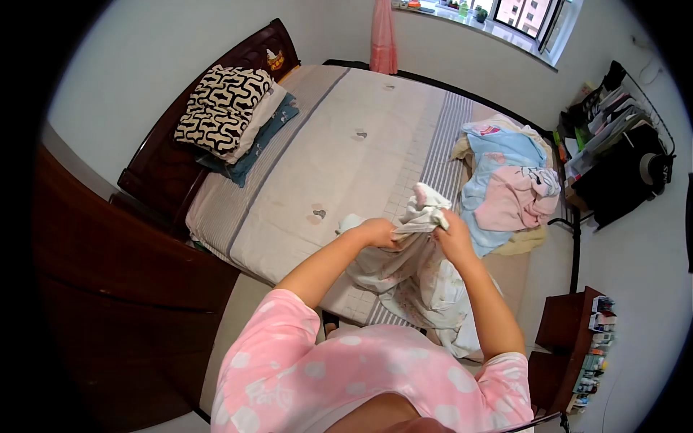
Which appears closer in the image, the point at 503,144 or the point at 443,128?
the point at 503,144

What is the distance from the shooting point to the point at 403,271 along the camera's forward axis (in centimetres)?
91.2

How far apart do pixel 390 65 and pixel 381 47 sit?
12.61 inches

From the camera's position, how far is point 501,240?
1002 mm

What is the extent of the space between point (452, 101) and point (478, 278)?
1.64 m

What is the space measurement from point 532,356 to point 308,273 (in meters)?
1.78

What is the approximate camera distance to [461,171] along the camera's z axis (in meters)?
1.26

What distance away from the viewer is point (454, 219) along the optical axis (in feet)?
1.33

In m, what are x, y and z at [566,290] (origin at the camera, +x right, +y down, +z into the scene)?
(1.824, 0.609, 1.333)

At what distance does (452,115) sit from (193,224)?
204.7 cm

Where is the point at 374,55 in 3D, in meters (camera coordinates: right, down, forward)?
(0.085, -1.782, 1.850)

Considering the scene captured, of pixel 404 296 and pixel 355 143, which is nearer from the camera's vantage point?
pixel 404 296

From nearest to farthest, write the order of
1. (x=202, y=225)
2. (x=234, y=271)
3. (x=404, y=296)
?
(x=404, y=296) < (x=202, y=225) < (x=234, y=271)

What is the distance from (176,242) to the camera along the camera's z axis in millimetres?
1063

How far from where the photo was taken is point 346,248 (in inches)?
18.42

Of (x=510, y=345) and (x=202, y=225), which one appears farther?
(x=202, y=225)

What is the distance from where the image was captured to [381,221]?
55.3cm

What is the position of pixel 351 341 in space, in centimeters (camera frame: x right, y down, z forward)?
(-2.4, 18.8, 31.7)

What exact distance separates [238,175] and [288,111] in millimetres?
594

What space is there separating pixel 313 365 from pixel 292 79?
206.9 centimetres

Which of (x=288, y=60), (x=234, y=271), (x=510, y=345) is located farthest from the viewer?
(x=288, y=60)

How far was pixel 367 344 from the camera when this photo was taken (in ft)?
1.03

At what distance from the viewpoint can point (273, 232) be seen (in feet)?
3.84
